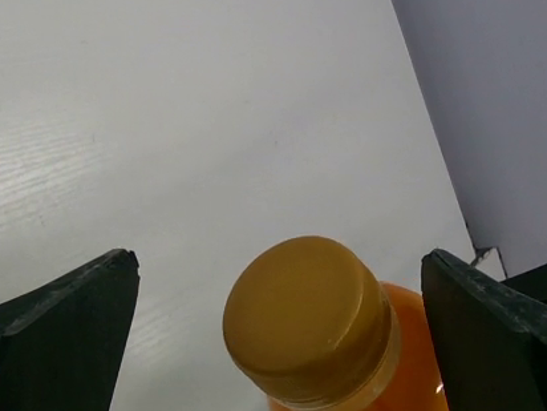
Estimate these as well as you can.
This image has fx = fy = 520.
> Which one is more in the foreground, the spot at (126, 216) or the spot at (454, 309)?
Comparing how far the spot at (126, 216) and the spot at (454, 309) are from the camera, the nearer is the spot at (454, 309).
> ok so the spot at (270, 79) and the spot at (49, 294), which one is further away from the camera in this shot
For the spot at (270, 79) versus the spot at (49, 294), the deeper object is the spot at (270, 79).
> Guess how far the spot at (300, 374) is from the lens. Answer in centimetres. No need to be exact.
The picture puts the spot at (300, 374) at a depth of 11 centimetres.
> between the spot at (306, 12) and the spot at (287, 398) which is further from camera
Between the spot at (306, 12) and the spot at (287, 398), the more distant from the lens is the spot at (306, 12).
